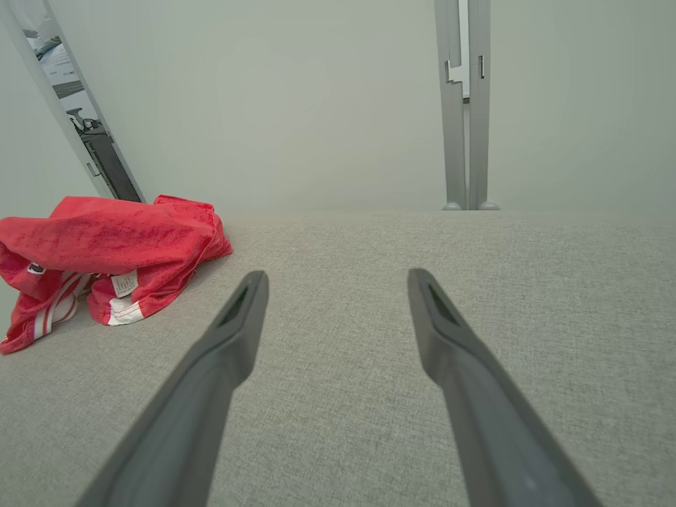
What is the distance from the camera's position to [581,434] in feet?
0.57

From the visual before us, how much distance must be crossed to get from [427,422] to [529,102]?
0.57m

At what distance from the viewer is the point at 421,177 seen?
0.71m

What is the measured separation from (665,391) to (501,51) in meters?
0.54

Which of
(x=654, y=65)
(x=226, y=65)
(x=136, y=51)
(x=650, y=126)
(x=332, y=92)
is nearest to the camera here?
(x=654, y=65)

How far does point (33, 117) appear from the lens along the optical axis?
70.9 cm

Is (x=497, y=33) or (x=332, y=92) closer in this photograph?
(x=497, y=33)

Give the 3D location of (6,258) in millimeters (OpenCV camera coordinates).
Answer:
(-344, 5, 339)

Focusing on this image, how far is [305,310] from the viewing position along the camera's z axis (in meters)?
0.30

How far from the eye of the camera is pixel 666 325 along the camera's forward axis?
216 millimetres

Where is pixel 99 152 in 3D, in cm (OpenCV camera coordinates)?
(-72.1, -30.6, 101.6)

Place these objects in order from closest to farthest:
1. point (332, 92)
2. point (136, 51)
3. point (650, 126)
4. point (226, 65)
point (650, 126), point (332, 92), point (226, 65), point (136, 51)

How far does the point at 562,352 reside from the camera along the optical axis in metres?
0.21

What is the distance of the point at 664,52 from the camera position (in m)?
0.47

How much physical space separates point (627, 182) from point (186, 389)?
71.8cm

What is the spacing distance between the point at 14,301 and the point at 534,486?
0.98 meters

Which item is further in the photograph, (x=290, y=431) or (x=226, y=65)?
(x=226, y=65)

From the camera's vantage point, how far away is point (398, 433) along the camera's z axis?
196 millimetres

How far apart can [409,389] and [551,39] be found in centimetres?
56.8

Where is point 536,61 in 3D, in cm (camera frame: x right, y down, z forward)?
(30.5, -29.5, 53.5)

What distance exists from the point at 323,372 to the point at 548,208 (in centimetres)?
58.5

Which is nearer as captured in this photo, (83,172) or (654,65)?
(654,65)

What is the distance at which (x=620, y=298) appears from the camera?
241 millimetres
